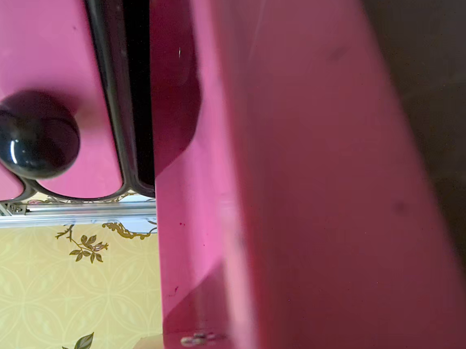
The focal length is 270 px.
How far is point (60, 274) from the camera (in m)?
0.687
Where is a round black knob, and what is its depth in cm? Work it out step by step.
Position in the image: (33, 129)
Opposite edges: (4, 165), (63, 106)
Size in the image = √((63 - 4)² + (165 - 106)²) = 83 px
Actual size ≈ 2.9 cm
Depth = focal length × actual size / size in the image = 270 × 2.9 / 83 = 9.4 cm
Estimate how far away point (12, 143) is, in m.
0.097
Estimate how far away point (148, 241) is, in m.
0.768
